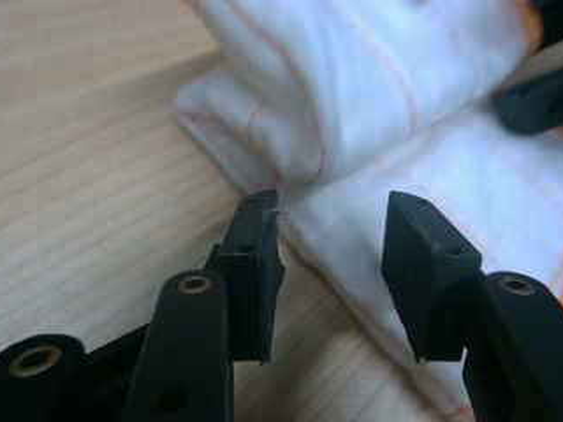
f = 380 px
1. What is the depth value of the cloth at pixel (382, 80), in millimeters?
118mm from the camera.
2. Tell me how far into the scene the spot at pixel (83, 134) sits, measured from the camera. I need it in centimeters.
13.2cm or so.
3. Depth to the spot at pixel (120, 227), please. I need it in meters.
0.118m from the camera.
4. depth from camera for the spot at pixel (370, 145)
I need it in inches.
4.3in from the camera.
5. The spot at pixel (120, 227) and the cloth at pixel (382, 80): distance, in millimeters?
I get 93mm.
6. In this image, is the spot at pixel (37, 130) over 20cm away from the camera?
No
